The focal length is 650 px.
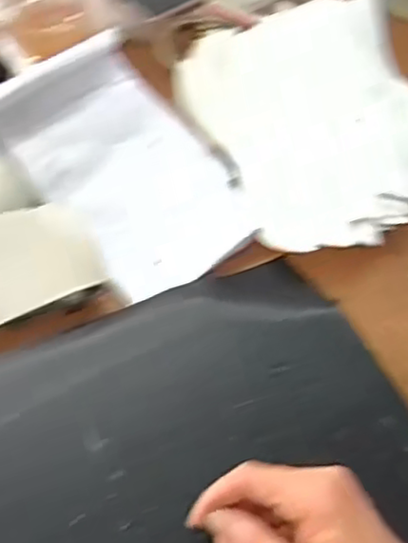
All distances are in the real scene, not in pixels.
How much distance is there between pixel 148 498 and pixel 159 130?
0.324m

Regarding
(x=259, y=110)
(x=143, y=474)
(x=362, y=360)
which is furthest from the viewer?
(x=259, y=110)

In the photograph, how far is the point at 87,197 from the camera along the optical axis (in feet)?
1.760

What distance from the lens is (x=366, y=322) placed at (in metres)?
0.513

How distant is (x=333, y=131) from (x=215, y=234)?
0.539ft

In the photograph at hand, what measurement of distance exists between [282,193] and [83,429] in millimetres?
266

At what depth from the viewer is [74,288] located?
0.469 meters

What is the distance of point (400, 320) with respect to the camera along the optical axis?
515 mm

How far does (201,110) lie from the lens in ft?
1.941

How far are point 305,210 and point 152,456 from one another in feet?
0.806

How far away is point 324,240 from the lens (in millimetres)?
527

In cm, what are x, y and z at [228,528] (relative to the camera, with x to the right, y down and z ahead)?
(1.4, 14.8, 37.3)

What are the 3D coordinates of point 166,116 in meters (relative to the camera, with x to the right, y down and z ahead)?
(-0.034, -0.139, 0.593)

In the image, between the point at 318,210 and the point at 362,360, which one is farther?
the point at 318,210

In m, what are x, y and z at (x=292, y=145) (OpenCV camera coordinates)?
(0.079, -0.113, 0.606)

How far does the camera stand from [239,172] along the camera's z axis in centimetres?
57.6

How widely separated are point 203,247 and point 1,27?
311 mm

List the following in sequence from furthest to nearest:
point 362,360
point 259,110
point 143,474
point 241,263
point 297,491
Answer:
1. point 259,110
2. point 241,263
3. point 362,360
4. point 143,474
5. point 297,491

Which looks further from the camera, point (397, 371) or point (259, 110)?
point (259, 110)

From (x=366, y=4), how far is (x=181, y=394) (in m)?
0.439

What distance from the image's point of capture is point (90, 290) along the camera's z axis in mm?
486

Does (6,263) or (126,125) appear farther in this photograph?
(126,125)

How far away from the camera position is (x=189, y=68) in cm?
60.1
